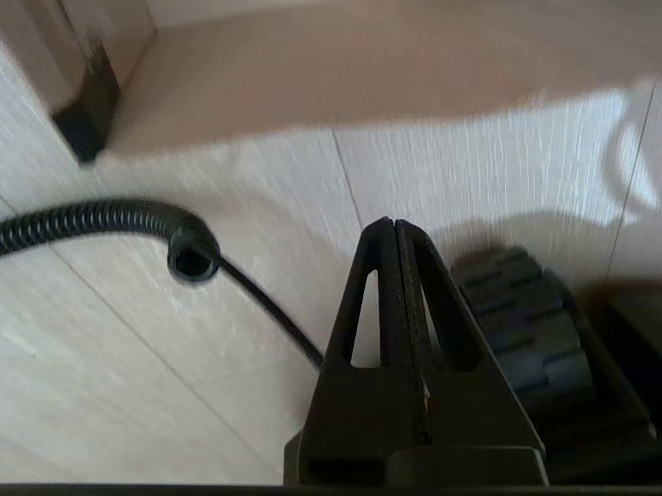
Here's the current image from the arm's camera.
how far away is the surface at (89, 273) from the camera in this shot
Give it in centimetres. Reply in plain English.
The depth of the surface at (89, 273) is 34.5 cm.

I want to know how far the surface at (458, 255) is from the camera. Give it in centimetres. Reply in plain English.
The estimated depth of the surface at (458, 255) from the camera is 38.2 cm.

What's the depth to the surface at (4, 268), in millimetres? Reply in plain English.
The surface at (4, 268) sits 329 mm from the camera.

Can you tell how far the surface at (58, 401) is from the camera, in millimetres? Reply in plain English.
Measured from the camera, the surface at (58, 401) is 434 mm away.

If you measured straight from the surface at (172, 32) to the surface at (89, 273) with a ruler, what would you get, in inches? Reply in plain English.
The vector from the surface at (172, 32) to the surface at (89, 273) has a length of 7.6 in.

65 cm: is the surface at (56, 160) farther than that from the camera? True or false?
False.

